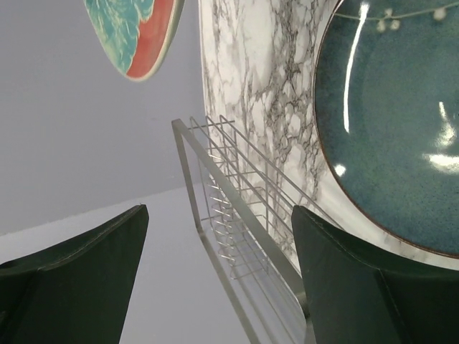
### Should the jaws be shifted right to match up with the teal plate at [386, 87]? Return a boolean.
True

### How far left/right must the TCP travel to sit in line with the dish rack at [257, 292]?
Right by 5.6cm.

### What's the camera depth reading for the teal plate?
22.0cm.

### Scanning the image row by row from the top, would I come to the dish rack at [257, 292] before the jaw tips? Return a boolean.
False.

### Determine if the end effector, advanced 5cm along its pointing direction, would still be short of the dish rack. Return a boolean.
True

